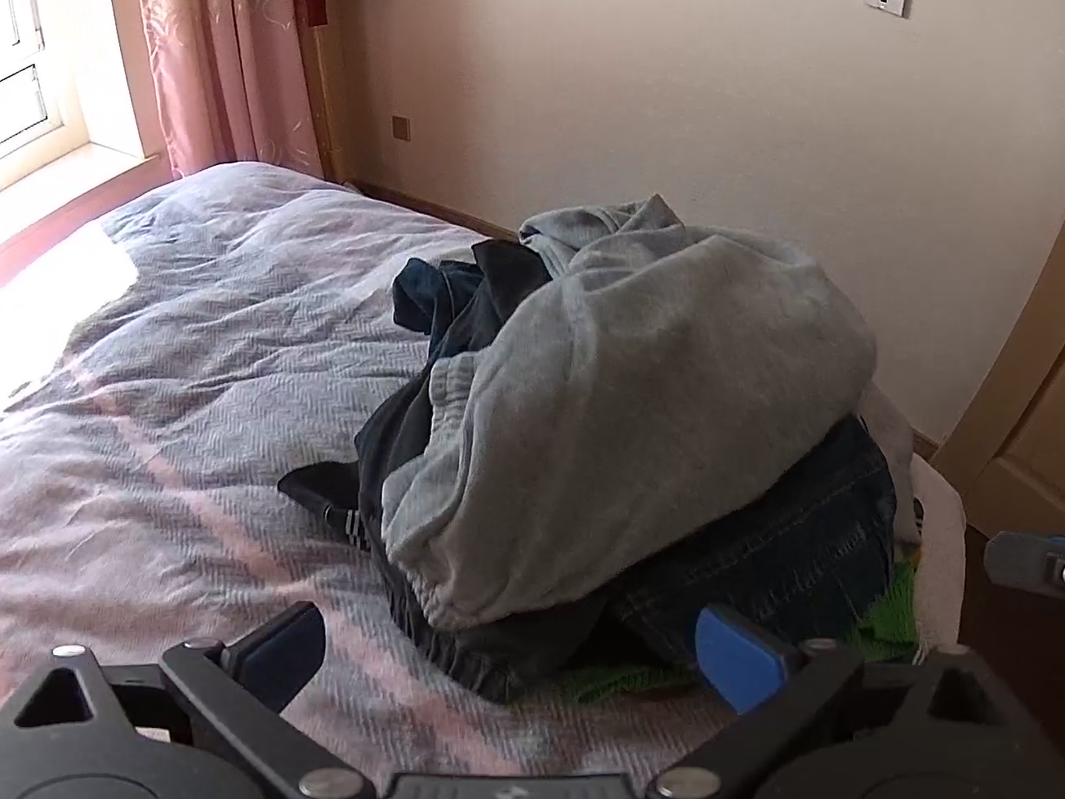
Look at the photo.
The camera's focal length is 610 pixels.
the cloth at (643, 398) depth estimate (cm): 28.2
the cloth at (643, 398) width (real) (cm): 14.5
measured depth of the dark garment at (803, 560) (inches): 12.7
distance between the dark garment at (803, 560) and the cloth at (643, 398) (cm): 14.2
